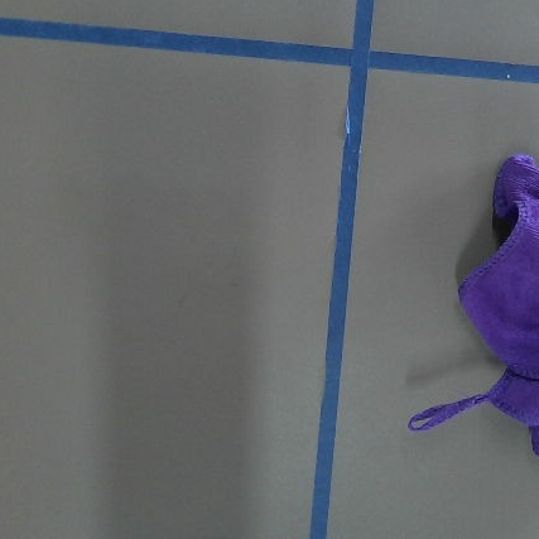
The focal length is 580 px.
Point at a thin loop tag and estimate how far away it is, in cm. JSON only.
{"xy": [429, 418], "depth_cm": 35.8}
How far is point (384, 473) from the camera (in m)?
0.360
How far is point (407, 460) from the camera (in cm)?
36.0
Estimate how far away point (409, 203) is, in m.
0.350
